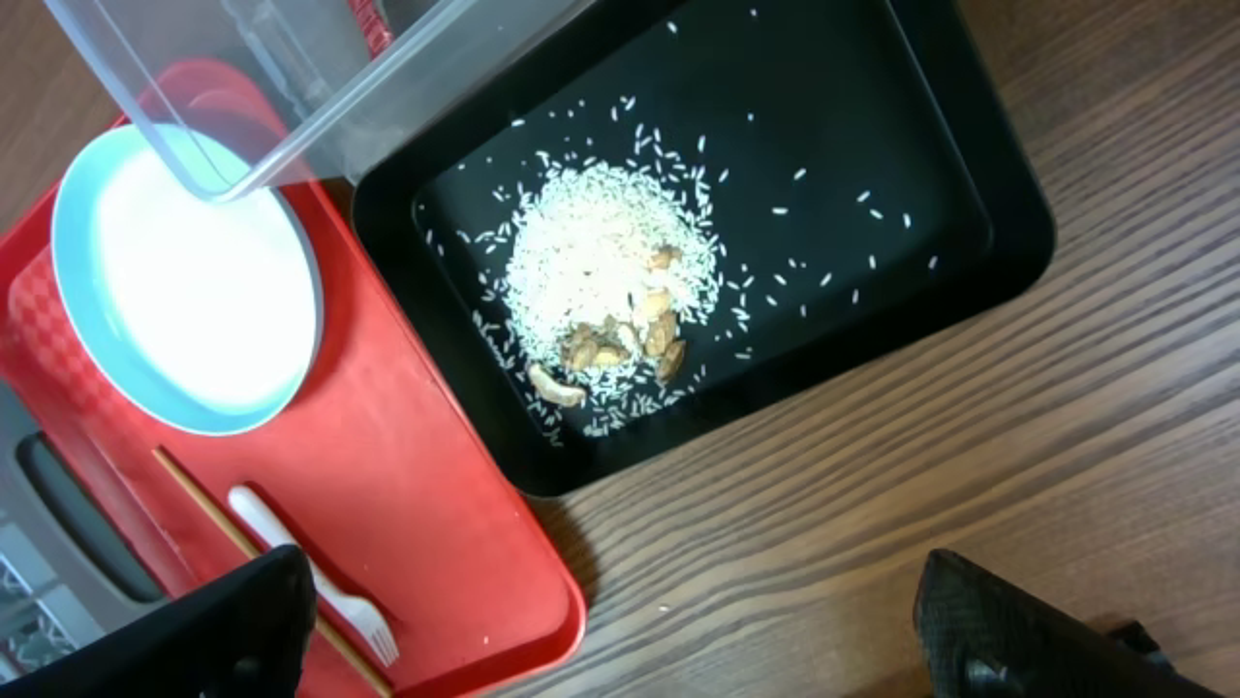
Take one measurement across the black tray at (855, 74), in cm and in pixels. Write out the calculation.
Real size ≈ 27.7 cm
Edge pixels: (411, 323), (982, 71)
Size in pixels = √((982 − 411)² + (323 − 71)²) = 624 px
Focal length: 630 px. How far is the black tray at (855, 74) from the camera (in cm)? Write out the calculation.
Distance from the camera = focal length × real size ÷ size in pixels = 630 × 27.7 ÷ 624 = 28.0 cm
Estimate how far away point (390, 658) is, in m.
0.433
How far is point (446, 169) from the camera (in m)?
0.328
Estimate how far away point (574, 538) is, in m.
0.375
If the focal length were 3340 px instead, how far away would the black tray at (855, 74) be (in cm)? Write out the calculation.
Distance from the camera = focal length × real size ÷ size in pixels = 3340 × 27.7 ÷ 624 = 148.3 cm
